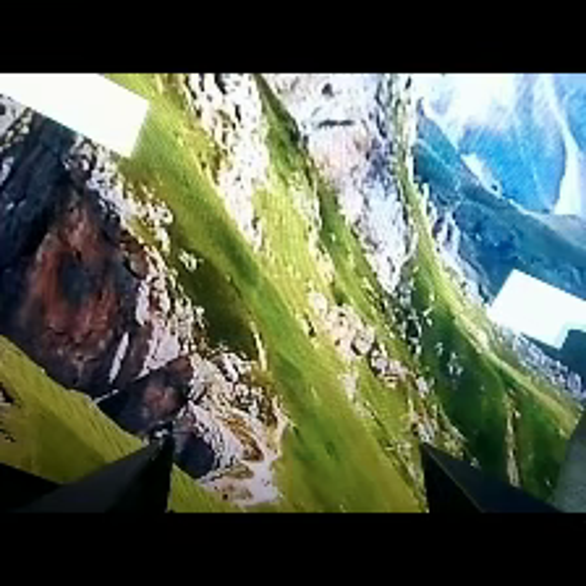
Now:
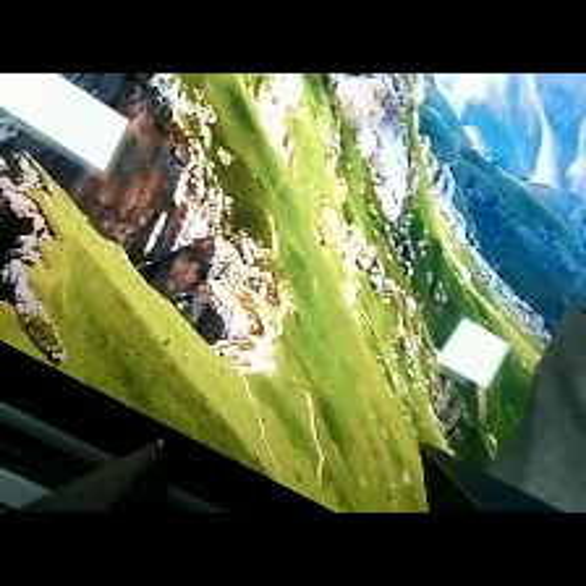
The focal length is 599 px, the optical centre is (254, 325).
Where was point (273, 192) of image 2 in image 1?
[250, 292]
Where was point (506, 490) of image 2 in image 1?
on the gripper
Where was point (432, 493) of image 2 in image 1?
on the gripper
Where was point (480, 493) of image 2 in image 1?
on the gripper
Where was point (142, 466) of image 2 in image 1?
on the gripper
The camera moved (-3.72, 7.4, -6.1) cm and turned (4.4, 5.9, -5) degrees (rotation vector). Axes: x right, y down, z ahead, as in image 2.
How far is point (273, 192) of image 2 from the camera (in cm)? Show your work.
In image 1: (250, 292)
Lens distortion: small
With the camera's turn undone = (250, 292) rotated by (-4.4, -5.9, 5) degrees = (189, 335)
Parallax in y = 335 - 192 = 143 px
Pixels from centre = 335 - 325 = 10 px
Depth = (focal length · move down - pixels from centre · move ahead) / parallax = (599 · 7.4 - 10 · (-6.1)) / 143 = (4432.6 - (-61)) / 143 = 4493.6 / 143 = 31.4 cm
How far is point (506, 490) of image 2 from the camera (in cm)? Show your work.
In image 1: it moves with the camera, so can't triangulate
Estimated depth ≈ 12.8 cm
